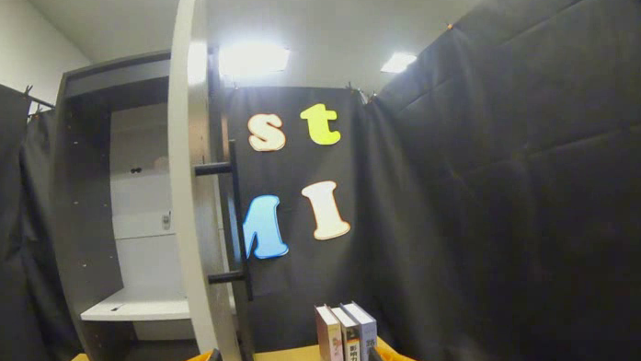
lens-to-point at 497,235 distance	15.6 inches.
lens-to-point at 128,207 distance	14.2 inches.
lens-to-point at 467,195 distance	18.4 inches.
lens-to-point at 290,301 distance	23.8 inches.
